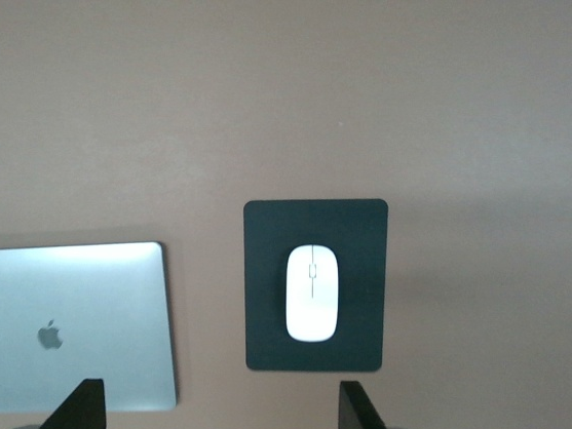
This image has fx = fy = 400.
Q: The laptop at [30, 322] or the mouse at [312, 271]: which one is nearer the fingertips? Use a full sentence.
A: Between the laptop at [30, 322] and the mouse at [312, 271], the closer to the fingers is the mouse.
